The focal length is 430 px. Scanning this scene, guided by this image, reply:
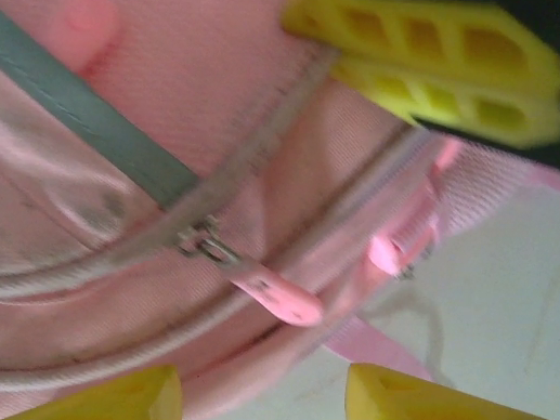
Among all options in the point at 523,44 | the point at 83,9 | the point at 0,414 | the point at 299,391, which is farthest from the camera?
the point at 299,391

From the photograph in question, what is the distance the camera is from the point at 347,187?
0.394ft

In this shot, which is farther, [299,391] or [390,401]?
[299,391]

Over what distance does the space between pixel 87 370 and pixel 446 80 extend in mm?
111

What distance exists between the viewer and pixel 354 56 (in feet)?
0.302

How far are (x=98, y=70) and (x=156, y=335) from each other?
0.069 metres

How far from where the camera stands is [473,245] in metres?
0.278

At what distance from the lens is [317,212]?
0.391ft

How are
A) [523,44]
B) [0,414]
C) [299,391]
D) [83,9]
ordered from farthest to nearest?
1. [299,391]
2. [0,414]
3. [83,9]
4. [523,44]

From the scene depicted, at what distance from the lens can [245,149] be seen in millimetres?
99

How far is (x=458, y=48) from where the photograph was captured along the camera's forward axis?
0.069 m

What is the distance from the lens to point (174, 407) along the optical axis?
0.287ft

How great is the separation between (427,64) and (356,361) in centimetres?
20.4

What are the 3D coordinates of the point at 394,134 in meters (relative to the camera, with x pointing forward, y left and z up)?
(0.121, -0.032, 0.021)

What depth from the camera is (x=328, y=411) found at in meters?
0.238

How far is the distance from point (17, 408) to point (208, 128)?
0.099 m

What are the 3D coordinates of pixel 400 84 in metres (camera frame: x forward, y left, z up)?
(0.090, -0.025, 0.026)

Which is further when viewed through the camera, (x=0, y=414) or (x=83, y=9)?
(x=0, y=414)

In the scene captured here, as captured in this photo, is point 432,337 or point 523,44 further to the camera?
point 432,337

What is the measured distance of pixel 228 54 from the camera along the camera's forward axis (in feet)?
0.323

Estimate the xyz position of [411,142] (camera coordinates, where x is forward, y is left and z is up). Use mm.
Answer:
(123, -37, 19)

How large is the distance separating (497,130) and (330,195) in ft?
0.153
